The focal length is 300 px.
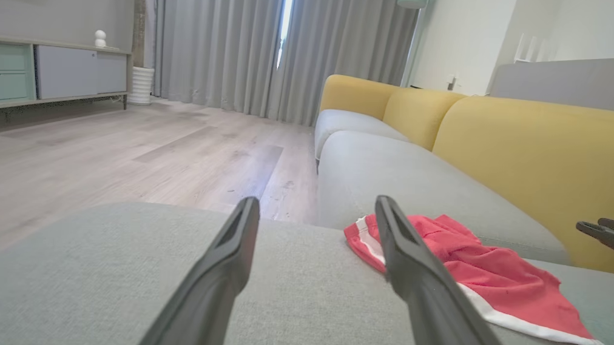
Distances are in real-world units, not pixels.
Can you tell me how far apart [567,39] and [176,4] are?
3.590 m

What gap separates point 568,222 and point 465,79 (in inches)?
62.40

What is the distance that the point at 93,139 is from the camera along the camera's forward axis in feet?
5.805

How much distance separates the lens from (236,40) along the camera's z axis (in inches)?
136.16

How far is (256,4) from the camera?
335.4 centimetres

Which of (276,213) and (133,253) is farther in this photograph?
(276,213)

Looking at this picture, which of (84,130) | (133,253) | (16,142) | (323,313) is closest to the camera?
(323,313)

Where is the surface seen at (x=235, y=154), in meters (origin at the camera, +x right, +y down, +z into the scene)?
(-0.479, -0.120, 2.002)

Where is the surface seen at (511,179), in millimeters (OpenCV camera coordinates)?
(692, 25, 976)

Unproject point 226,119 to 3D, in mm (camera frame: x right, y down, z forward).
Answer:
(-830, -547, 3091)

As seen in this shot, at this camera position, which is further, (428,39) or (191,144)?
(428,39)

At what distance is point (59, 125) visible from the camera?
1.905m

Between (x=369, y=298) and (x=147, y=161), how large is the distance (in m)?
1.596

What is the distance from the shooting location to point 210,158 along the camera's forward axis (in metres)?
1.832

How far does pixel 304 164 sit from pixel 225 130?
908mm

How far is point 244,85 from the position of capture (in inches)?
141.86

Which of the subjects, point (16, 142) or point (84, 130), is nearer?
point (16, 142)

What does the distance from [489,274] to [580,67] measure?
1322 mm

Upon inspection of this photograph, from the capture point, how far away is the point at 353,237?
40.7 cm

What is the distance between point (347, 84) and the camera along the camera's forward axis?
109.63 inches

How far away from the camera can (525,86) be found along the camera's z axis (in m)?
1.458

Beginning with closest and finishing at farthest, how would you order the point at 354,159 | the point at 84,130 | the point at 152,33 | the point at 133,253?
the point at 133,253 < the point at 354,159 < the point at 84,130 < the point at 152,33

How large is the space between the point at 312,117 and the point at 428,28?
156.3cm
